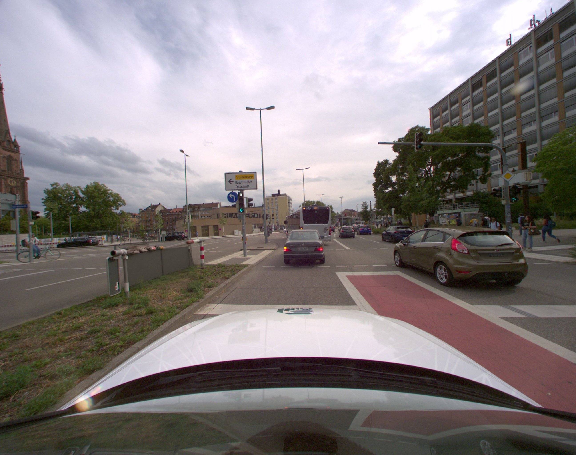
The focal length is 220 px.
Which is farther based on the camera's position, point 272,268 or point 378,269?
point 272,268

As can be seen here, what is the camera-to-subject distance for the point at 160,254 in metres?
5.85

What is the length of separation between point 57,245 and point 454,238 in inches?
1998

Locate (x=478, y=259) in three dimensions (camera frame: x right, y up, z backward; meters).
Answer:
(3.94, -0.69, -4.56)

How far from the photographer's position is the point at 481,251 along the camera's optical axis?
4.53 m

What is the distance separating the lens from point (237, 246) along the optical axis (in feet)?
60.7

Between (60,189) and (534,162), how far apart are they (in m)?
112

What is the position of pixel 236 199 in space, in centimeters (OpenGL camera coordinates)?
(-300, 143, -1158)

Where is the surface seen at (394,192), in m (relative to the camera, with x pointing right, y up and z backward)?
(21.30, 6.93, -44.98)

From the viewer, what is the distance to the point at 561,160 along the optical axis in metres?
10.9

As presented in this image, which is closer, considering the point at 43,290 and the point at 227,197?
the point at 43,290

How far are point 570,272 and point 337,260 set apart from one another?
692cm

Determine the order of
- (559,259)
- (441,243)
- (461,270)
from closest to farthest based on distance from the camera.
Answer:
(461,270) < (441,243) < (559,259)

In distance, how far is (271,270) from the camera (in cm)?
776

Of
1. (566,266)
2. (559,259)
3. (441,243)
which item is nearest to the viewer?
(441,243)

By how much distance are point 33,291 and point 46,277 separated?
2899mm

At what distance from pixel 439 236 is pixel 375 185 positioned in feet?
159

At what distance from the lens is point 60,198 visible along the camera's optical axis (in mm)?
70935

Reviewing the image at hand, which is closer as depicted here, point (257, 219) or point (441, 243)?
point (441, 243)

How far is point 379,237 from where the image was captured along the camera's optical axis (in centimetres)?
2410

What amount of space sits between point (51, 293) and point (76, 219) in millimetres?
89854

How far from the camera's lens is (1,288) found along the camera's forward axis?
255 inches

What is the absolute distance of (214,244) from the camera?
2235 cm
